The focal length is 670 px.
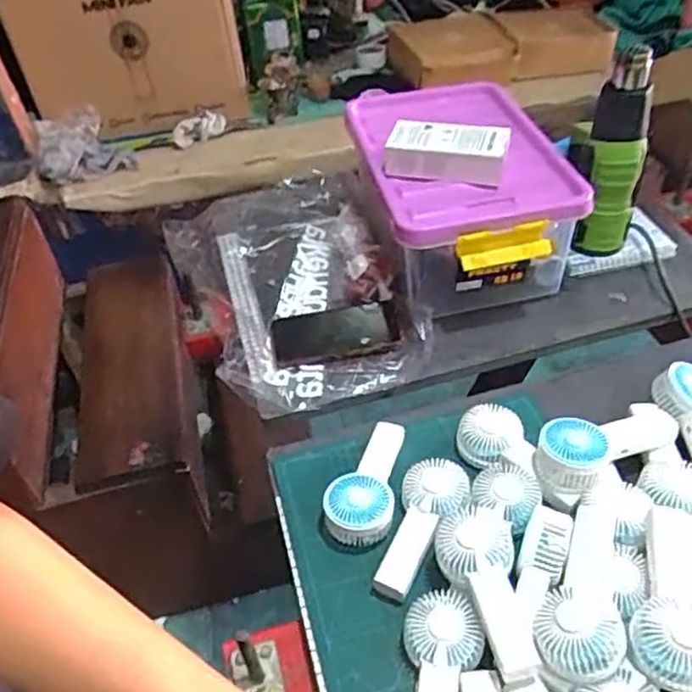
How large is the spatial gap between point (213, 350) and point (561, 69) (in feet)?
4.362

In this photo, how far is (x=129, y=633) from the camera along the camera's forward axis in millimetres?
387

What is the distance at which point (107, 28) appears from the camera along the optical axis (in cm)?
158.5

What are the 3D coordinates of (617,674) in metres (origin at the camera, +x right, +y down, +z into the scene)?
(0.204, 0.247, 0.504)

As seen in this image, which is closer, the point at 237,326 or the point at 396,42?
the point at 237,326

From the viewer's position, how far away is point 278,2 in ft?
6.237

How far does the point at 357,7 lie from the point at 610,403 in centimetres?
225.1

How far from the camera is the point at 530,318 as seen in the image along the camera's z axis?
852mm

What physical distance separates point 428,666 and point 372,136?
0.675 m

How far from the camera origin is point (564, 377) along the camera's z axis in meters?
0.793

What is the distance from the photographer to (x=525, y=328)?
83.9cm

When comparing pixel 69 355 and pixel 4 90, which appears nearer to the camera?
pixel 4 90

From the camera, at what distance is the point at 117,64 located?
1.653 metres

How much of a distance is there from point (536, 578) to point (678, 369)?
0.287 m

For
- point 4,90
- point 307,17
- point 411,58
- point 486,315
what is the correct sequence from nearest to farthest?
point 486,315 < point 4,90 < point 411,58 < point 307,17

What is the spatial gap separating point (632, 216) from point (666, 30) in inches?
54.04

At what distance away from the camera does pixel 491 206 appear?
0.780 m

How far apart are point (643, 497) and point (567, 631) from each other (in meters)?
0.166

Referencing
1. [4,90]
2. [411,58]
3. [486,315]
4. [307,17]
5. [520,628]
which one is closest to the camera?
[520,628]

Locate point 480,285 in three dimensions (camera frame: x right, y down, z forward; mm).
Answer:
(170, -77, 846)

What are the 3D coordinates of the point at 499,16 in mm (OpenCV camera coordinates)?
(454, -977, 1988)

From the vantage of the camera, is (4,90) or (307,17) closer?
(4,90)

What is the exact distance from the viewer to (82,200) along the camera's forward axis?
5.367ft
